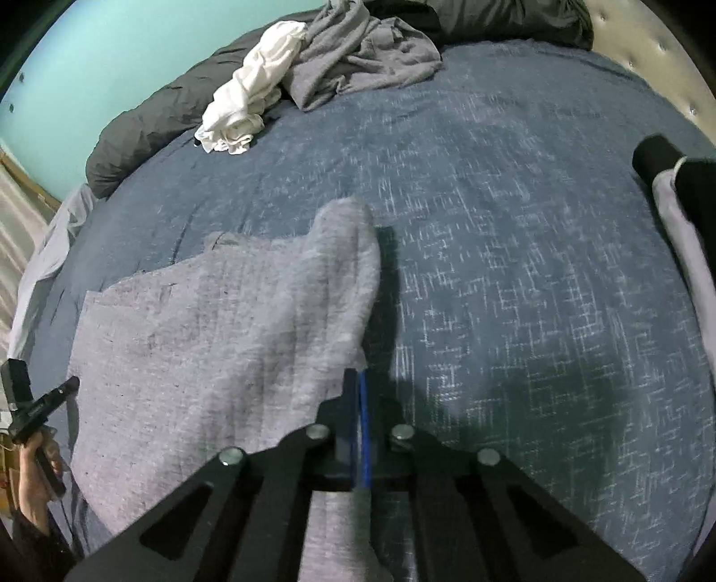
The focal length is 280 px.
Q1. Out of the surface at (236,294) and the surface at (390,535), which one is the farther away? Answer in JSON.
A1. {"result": "surface at (236,294)"}

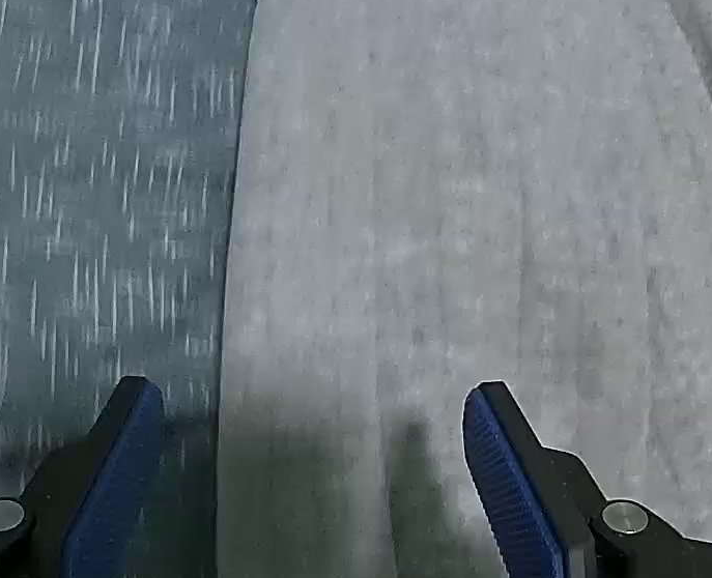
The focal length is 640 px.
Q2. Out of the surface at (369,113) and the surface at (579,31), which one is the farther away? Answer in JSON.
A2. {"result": "surface at (579,31)"}

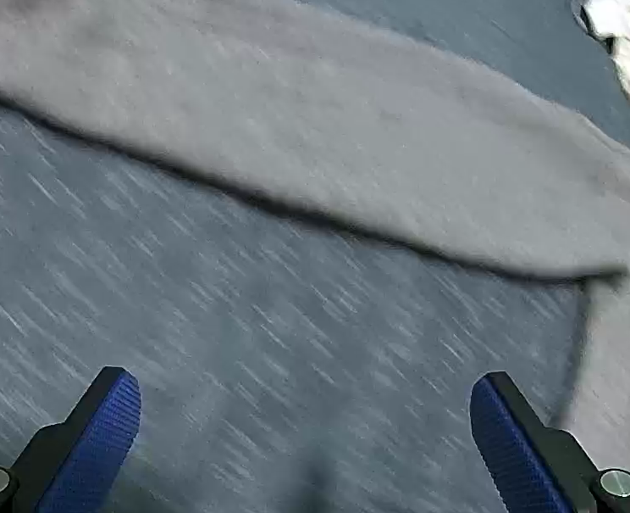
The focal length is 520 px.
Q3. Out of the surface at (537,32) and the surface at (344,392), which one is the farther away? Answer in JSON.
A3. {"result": "surface at (537,32)"}

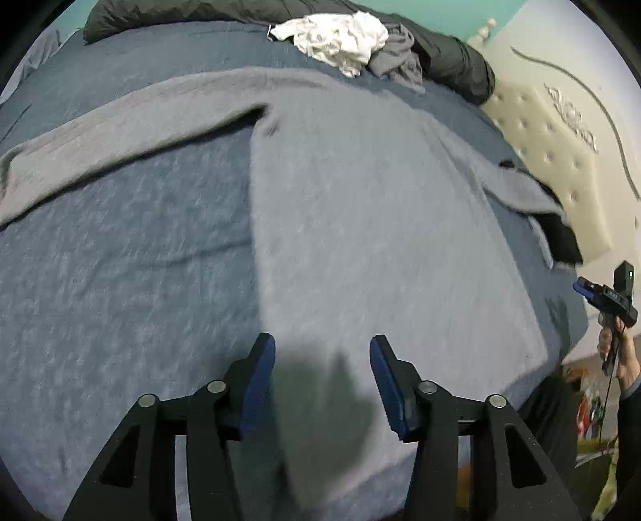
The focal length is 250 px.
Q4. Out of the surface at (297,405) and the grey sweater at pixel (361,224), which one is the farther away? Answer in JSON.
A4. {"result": "grey sweater at pixel (361,224)"}

